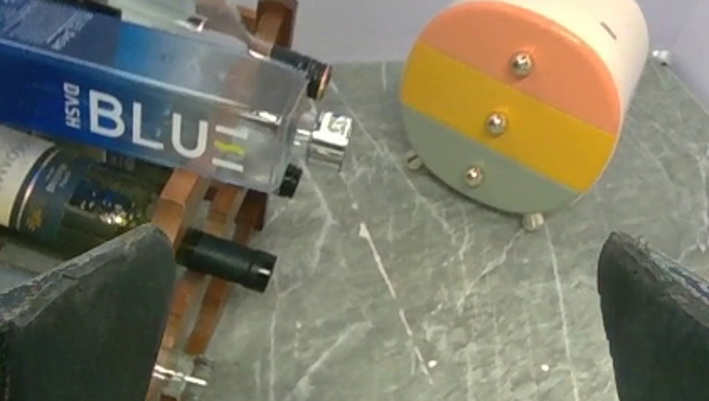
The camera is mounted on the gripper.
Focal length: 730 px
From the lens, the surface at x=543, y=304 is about 75 centimeters away.
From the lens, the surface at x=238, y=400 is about 63 centimeters away.
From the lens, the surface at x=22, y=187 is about 50 centimeters away.
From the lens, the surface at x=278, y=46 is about 53 centimeters away.
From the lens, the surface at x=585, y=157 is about 71 centimeters away.
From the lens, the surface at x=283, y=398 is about 64 centimeters away.
